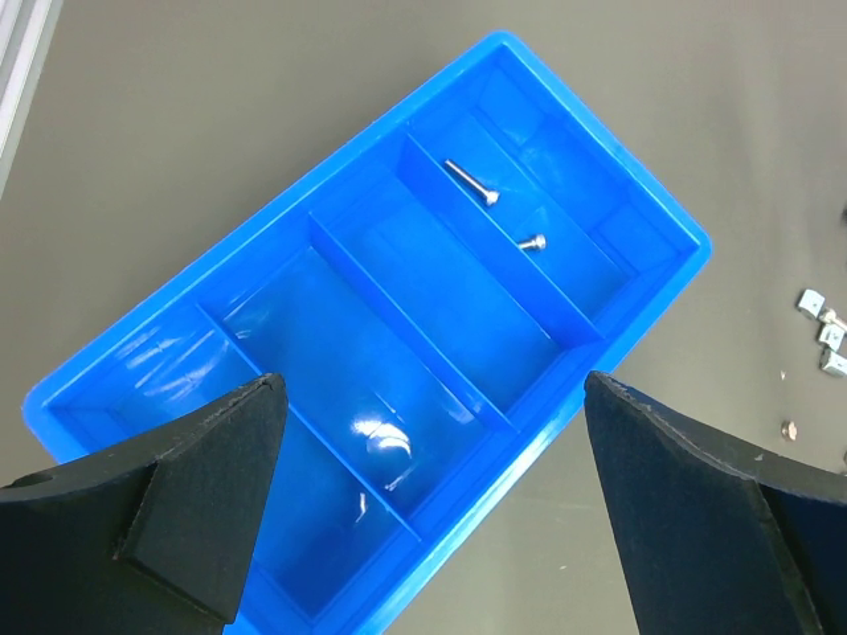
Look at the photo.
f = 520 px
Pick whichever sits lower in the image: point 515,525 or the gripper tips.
Point 515,525.
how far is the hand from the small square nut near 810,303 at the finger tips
42.3 centimeters.
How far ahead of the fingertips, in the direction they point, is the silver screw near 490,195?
23.7 centimeters.
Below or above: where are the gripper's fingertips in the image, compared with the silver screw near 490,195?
Below.
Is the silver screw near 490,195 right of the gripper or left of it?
Right.
